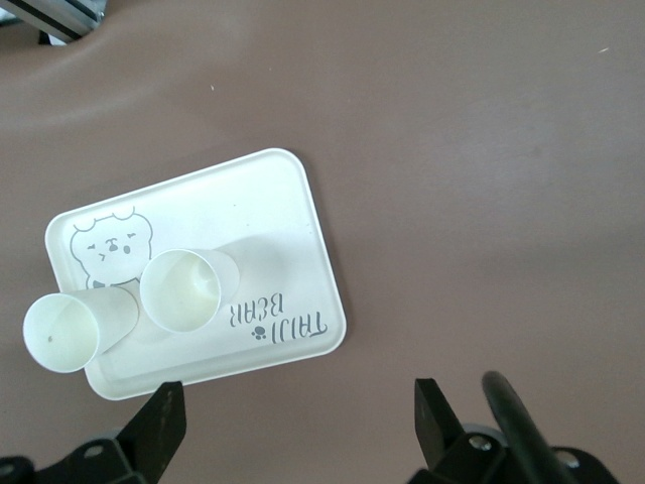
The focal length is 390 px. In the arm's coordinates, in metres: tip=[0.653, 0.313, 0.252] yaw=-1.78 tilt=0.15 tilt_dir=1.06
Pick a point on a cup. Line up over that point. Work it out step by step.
Cup: pixel (186, 282)
Where the gripper would land: (347, 283)
Offset right in the picture ≈ -0.163 m
Offset up in the picture ≈ 0.004 m
Picture right, in the arm's axes = (cos(yaw), sin(yaw)) = (cos(-1.78), sin(-1.78)) = (-0.208, -0.978)
Picture up, in the arm's axes = (-sin(yaw), cos(yaw)) = (0.978, -0.208)
Move = offset right · picture right + offset up · picture up = -0.163 · (-0.208, -0.978) + 0.004 · (0.978, -0.208) = (0.038, 0.159) m
Goal = tip + move = (0.653, 0.313) + (0.038, 0.159) = (0.691, 0.472) m
Distance to move = √(0.038² + 0.159²) = 0.163 m
Already lined up (within 0.02 m)? 0.163 ≥ 0.02, so no
